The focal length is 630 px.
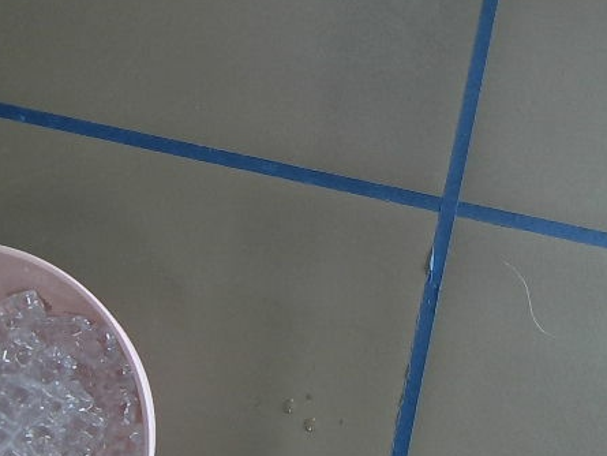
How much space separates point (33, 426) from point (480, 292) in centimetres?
27.8

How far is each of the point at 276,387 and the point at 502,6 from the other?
0.298 metres

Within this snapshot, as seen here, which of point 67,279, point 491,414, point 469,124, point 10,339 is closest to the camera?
point 67,279

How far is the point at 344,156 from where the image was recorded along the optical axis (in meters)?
0.421

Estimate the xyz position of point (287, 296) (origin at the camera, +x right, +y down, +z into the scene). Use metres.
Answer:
(-0.011, 0.045, 0.406)

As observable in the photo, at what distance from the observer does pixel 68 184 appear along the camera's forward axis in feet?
1.382

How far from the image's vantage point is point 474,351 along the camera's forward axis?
1.304 ft

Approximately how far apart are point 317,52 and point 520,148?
0.494ft

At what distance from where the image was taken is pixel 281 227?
414 millimetres

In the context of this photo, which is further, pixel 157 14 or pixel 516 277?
pixel 157 14

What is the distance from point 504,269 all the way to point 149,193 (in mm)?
237

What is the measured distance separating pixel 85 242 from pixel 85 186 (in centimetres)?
3.7

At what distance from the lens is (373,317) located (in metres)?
0.402

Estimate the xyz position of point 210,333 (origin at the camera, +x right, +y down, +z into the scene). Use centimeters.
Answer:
(-5.9, 6.8, 40.3)

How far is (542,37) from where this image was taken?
433mm

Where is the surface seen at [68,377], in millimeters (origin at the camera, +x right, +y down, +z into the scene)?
(-136, 87, 364)

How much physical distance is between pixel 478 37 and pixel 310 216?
16.8 cm

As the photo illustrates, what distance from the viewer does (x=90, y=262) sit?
0.413 m

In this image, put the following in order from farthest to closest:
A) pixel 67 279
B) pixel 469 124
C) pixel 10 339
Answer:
pixel 469 124 > pixel 10 339 > pixel 67 279

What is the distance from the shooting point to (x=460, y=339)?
39.9 cm

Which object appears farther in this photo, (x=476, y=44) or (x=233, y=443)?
(x=476, y=44)

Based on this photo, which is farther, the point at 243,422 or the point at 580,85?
the point at 580,85

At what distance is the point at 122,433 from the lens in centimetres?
35.6
